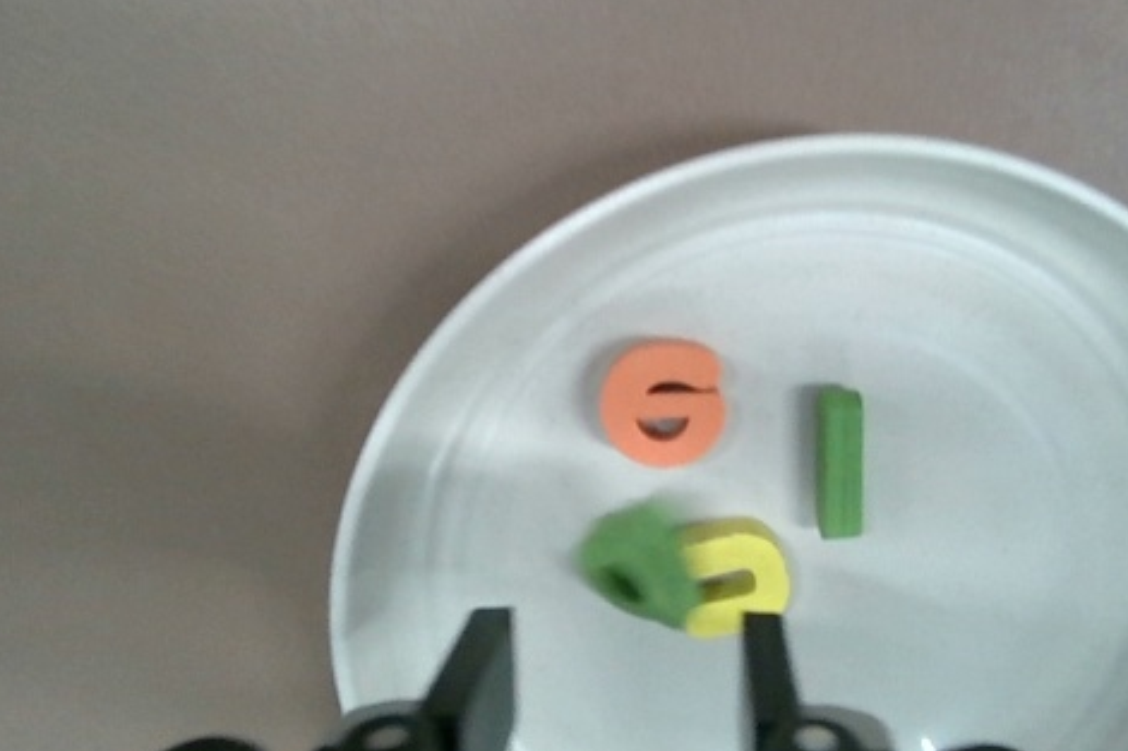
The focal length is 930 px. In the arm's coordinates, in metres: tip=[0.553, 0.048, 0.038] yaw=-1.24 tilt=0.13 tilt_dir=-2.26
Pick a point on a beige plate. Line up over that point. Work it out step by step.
Beige plate: pixel (1047, 471)
Going straight down, the gripper lands at: (628, 580)
Gap right in the image ≈ 0.092 m
Gap up in the image ≈ 0.018 m
Image right, in the arm's axes = (cos(yaw), sin(yaw)) = (cos(-1.24), sin(-1.24)) = (0.325, -0.946)
Image up, in the arm's axes = (-sin(yaw), cos(yaw)) = (0.946, 0.325)
Move = gap right × image right + gap up × image up = 0.092 × (0.325, -0.946) + 0.018 × (0.946, 0.325) = (0.047, -0.081) m
New position = tip + move = (0.553, 0.048) + (0.047, -0.081) = (0.600, -0.033) m
Length of the move = √(0.047² + (-0.081)²) = 0.094 m
Lined up already (within 0.02 m)? 0.094 ≥ 0.02, so no
